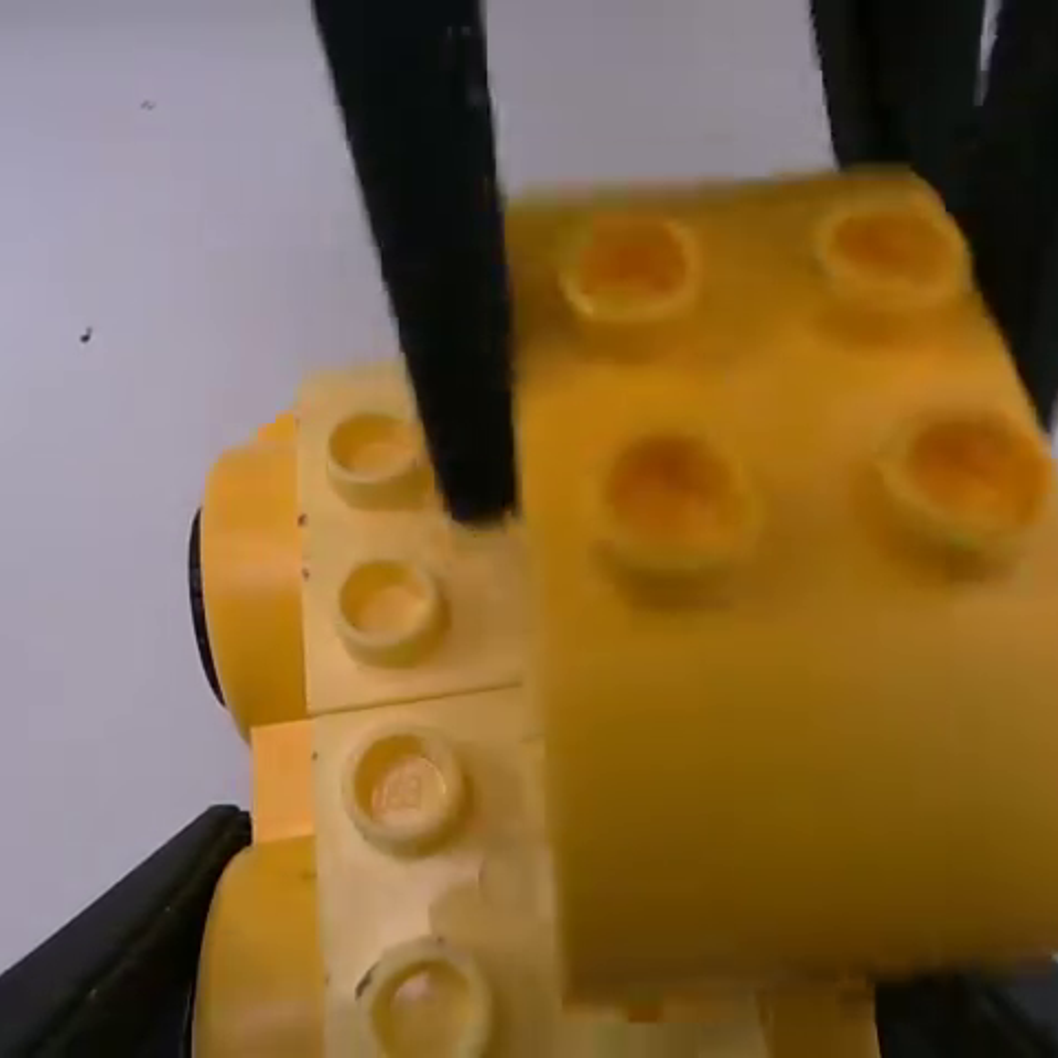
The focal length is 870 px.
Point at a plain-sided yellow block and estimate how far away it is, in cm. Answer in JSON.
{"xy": [834, 684], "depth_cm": 4.6}
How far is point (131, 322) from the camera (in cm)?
15.2
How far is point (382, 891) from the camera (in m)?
0.070
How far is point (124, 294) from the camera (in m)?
0.155
